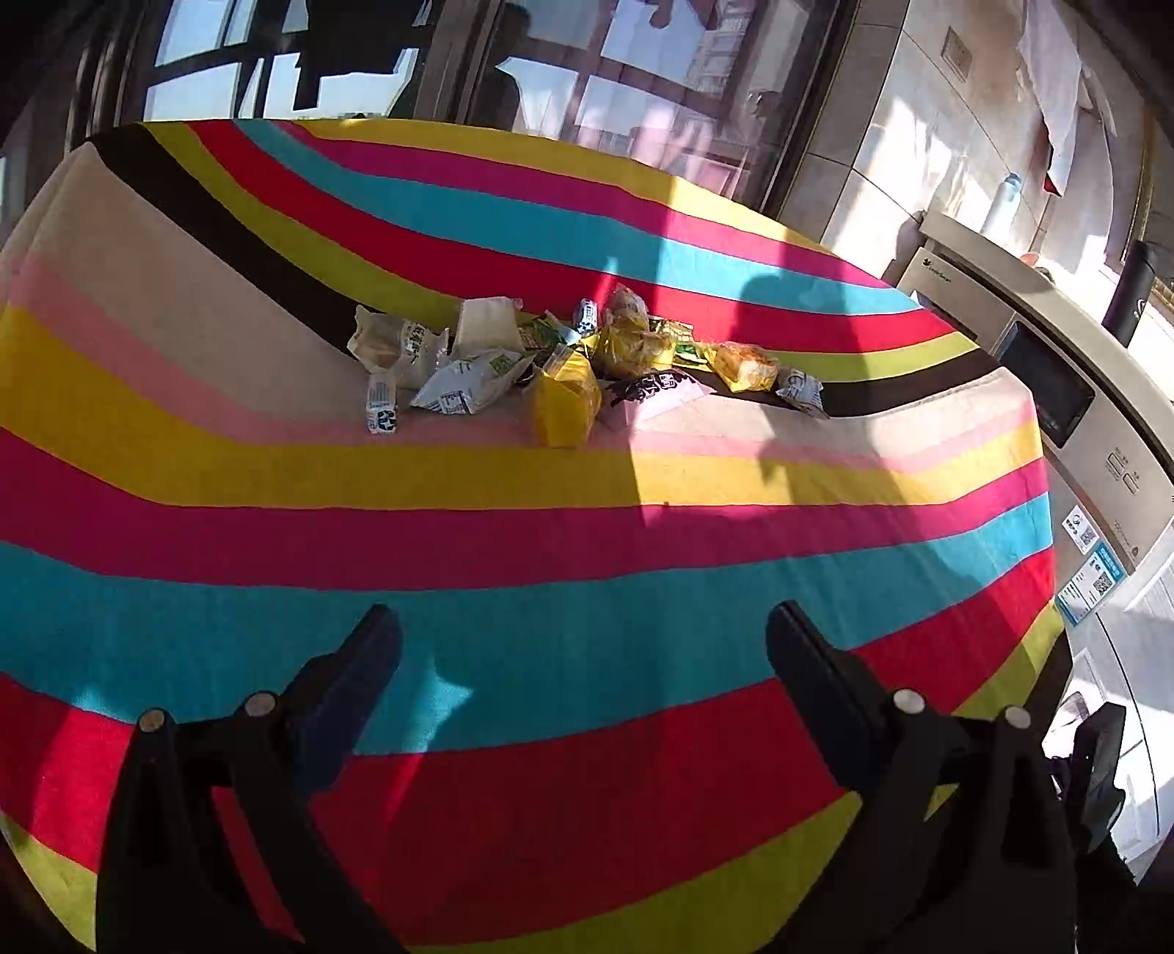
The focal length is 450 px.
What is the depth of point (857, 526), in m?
0.288
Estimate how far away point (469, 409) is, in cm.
24.4
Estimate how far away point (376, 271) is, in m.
0.282
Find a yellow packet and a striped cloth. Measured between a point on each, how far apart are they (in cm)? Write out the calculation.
Yellow packet: pixel (564, 395), depth ≈ 23.6 cm
Striped cloth: pixel (585, 766), depth ≈ 13.3 cm
Difference in the image plane ≈ 14.4 cm
Depth difference = 23.6 − 13.3 = 10.3 cm
Straight-line distance = √(difference in the image plane² + depth difference²) = √(14.4² + 10.3²) = 17.7 cm
